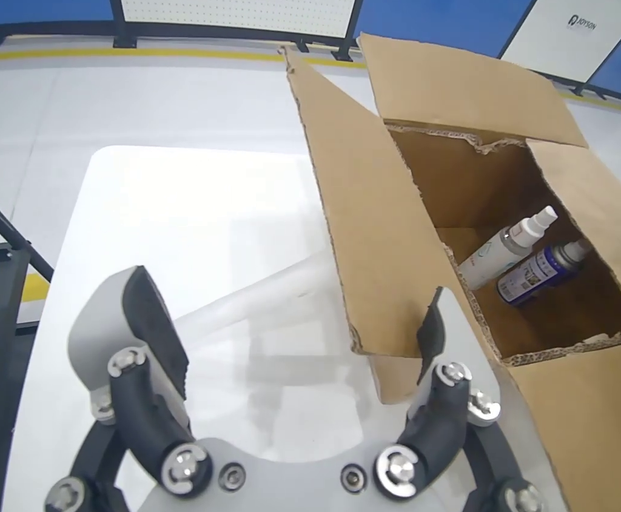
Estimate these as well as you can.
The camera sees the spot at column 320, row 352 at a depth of 0.30 metres.
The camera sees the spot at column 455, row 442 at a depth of 0.07 metres.
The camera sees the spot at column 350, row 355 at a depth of 0.31 metres.
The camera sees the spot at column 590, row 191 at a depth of 0.32 metres.
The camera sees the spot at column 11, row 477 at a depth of 0.18 metres.
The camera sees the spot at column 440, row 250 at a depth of 0.19 metres.
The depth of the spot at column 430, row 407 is 0.08 metres.
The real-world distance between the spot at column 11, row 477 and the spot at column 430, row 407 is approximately 0.32 metres.
